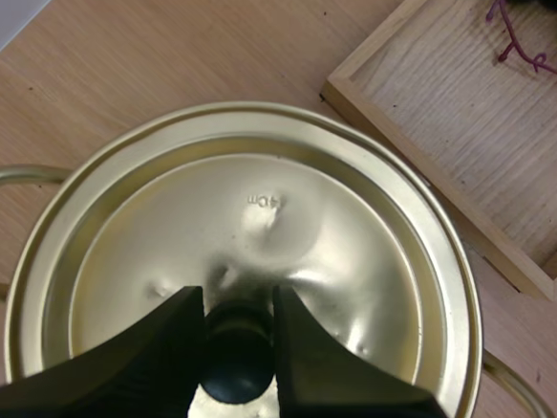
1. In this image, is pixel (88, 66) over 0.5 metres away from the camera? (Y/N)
N.
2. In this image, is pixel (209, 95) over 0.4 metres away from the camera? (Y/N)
N.
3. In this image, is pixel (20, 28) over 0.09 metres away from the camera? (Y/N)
Y.
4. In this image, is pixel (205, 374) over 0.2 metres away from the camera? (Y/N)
N.
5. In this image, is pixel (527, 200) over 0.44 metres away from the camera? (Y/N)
N.
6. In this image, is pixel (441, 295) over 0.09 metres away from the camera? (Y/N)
Y.
